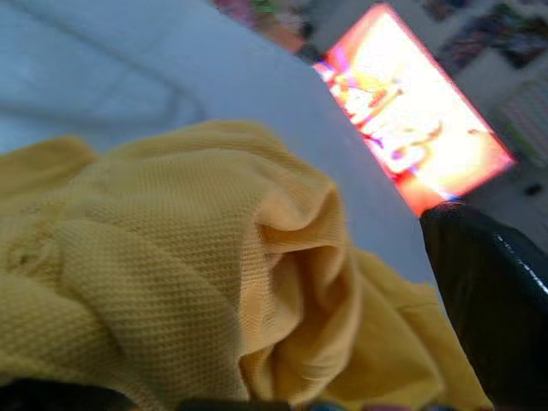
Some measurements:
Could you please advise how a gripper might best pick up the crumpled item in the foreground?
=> Pinch a raised fold gently
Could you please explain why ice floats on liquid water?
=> Ice floats because water expands as it freezes, making ice less dense than liquid water.
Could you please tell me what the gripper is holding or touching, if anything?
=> A dark finger is right beside the yellow fabric, but it isn't clear whether it is touching it.
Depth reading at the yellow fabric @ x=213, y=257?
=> 6.4 centimeters
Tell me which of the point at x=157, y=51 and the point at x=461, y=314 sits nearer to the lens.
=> the point at x=461, y=314
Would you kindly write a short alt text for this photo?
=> Rumpled yellow fabric near a bright screen
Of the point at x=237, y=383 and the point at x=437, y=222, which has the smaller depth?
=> the point at x=237, y=383
